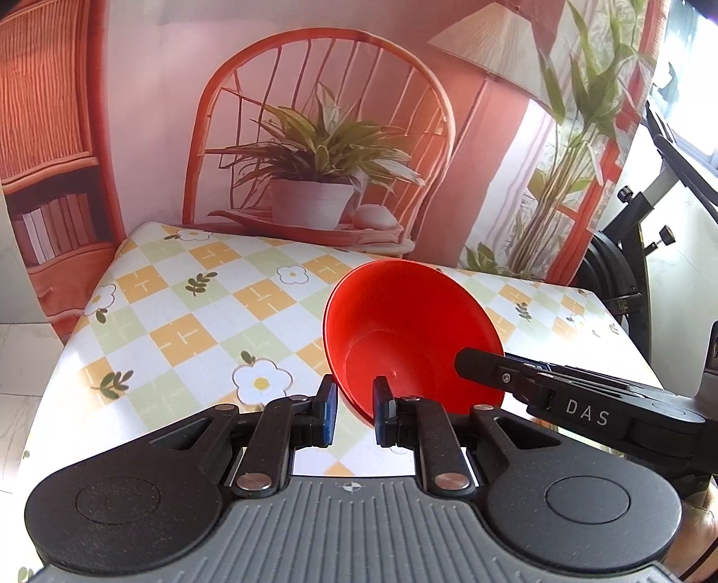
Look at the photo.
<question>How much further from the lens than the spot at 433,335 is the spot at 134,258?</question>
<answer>Around 173mm</answer>
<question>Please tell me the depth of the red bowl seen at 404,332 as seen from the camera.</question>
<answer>Around 219mm</answer>
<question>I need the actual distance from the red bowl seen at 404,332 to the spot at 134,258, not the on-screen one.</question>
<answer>Around 383mm</answer>
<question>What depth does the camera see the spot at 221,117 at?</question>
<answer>Around 385mm</answer>
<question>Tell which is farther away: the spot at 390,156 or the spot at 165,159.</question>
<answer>The spot at 390,156</answer>
